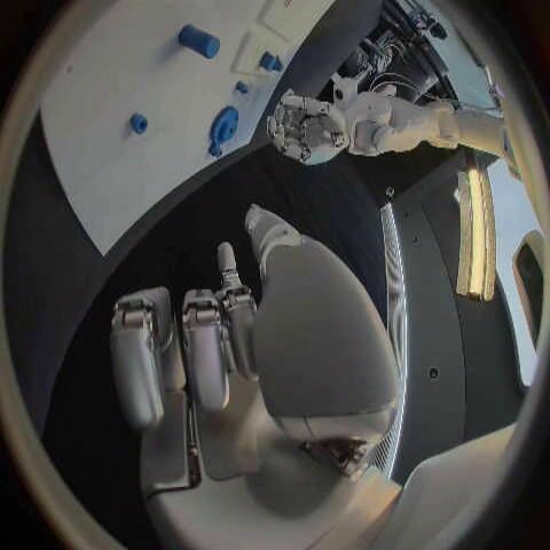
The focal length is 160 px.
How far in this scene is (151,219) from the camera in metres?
0.23

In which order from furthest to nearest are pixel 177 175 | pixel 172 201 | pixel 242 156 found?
1. pixel 242 156
2. pixel 172 201
3. pixel 177 175

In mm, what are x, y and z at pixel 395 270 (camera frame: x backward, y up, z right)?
(-1953, 43, 1933)

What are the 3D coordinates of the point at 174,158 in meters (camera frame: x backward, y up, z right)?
(-0.178, 0.137, -0.143)

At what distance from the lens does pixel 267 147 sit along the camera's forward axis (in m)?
0.51

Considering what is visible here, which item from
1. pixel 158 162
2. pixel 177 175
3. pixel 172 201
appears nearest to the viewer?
pixel 158 162

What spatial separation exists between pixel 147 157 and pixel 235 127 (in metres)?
0.17

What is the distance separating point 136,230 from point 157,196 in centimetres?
6.6

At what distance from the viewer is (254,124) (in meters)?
0.31

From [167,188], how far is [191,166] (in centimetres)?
5.4

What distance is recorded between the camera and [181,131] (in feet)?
0.50

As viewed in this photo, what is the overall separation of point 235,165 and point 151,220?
26.3cm

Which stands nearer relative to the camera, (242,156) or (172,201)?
(172,201)

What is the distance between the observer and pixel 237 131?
27.5 cm

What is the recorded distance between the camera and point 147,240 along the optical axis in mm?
232

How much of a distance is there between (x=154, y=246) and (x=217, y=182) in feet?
0.65

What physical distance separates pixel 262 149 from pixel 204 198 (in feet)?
1.00

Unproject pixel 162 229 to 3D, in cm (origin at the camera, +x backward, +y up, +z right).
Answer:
(-25.3, 7.0, -21.3)

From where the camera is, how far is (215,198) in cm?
34.7

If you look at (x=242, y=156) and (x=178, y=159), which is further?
(x=242, y=156)

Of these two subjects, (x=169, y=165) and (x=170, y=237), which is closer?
(x=169, y=165)

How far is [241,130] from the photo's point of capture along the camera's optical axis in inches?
11.18

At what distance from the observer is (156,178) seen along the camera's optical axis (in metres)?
0.17
